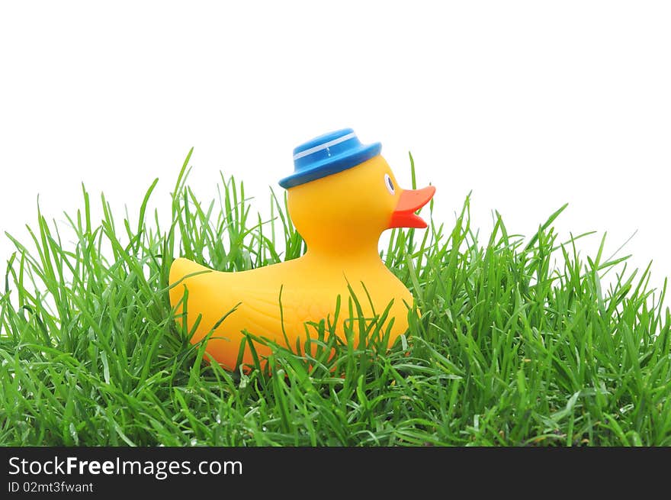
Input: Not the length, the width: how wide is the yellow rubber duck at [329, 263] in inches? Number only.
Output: 3.7
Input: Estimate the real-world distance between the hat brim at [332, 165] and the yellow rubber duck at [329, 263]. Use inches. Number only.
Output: 1.5
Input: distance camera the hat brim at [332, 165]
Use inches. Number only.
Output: 19.7
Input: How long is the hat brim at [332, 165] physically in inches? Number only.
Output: 1.6
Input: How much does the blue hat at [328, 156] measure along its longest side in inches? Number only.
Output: 1.6
